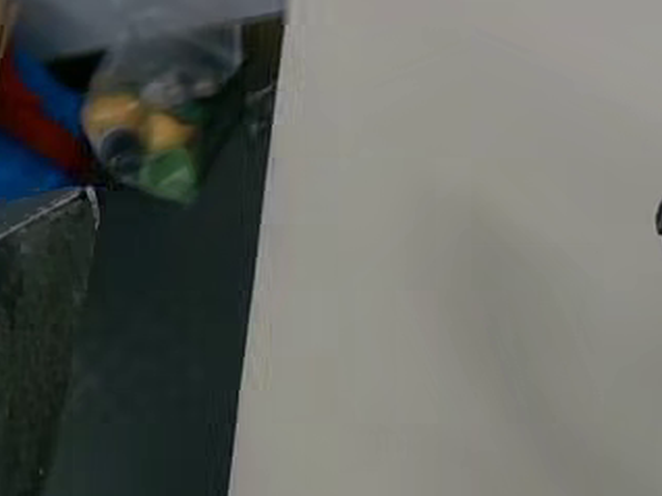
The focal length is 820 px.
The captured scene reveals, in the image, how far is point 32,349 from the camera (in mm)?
78

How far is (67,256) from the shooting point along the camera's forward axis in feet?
0.298

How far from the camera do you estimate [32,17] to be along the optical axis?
3.065 feet

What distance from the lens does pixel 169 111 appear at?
0.959m

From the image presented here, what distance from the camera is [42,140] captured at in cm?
95.0

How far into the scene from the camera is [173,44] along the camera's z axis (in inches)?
37.76

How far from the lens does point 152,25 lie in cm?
93.9
